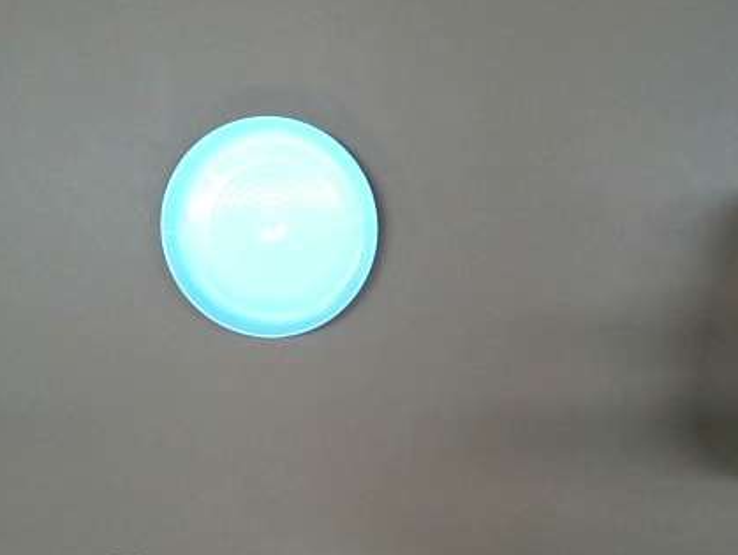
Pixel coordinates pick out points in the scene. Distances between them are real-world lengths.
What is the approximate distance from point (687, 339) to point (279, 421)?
37.0 centimetres

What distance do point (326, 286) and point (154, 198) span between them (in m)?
0.170

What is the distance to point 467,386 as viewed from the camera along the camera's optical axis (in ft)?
1.970

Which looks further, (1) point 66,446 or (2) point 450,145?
(1) point 66,446

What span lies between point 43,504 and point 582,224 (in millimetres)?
558

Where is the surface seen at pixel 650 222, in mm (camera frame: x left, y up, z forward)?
(-241, 46, 581)

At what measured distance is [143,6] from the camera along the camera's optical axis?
1.977ft

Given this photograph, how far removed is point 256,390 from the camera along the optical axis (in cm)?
61.4

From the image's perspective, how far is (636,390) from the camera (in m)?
0.590

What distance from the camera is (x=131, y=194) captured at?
2.009 ft

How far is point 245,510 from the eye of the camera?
24.46 inches

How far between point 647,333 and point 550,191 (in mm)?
151

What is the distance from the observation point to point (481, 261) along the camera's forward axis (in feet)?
1.947

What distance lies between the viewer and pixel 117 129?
2.002ft

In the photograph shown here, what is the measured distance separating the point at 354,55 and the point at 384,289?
0.198 m

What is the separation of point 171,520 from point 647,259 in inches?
19.37

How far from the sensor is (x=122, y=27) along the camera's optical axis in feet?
1.984

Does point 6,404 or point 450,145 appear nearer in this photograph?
point 450,145

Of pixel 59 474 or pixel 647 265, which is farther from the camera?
pixel 59 474

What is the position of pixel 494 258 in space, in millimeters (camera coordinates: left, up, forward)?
(-109, 16, 593)

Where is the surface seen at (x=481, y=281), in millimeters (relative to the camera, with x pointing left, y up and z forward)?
(-98, -4, 595)
